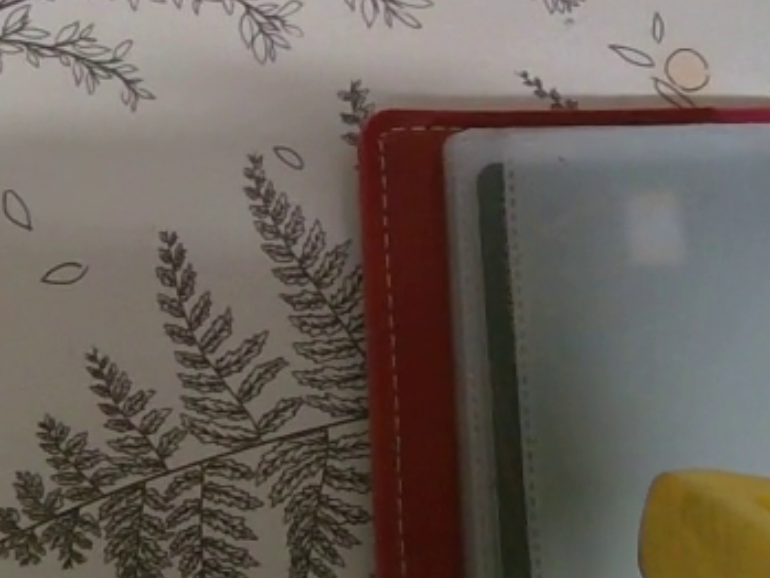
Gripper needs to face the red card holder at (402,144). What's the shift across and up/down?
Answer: Approximately 0.019 metres to the right and 0.021 metres up.
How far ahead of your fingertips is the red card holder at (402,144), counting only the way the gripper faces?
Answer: Something like 0.051 metres.
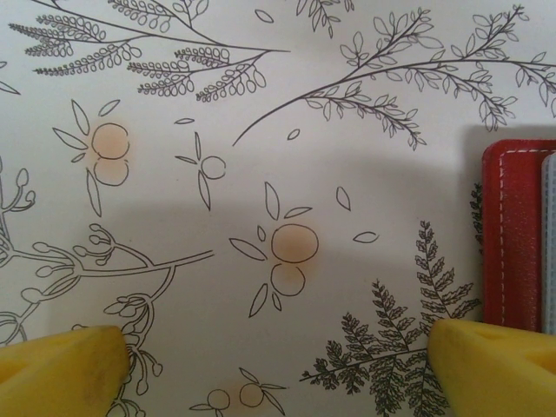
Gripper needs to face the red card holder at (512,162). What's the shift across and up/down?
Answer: Approximately 0.059 metres to the right and 0.044 metres up.
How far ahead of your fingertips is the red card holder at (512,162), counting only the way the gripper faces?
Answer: Something like 0.015 metres.
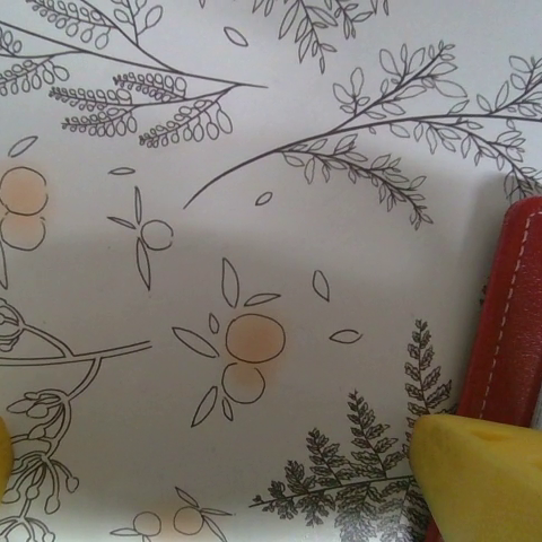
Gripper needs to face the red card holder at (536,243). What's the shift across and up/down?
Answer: Approximately 0.062 metres to the right and 0.039 metres up.
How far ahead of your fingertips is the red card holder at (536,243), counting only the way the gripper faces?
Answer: Something like 0.012 metres.
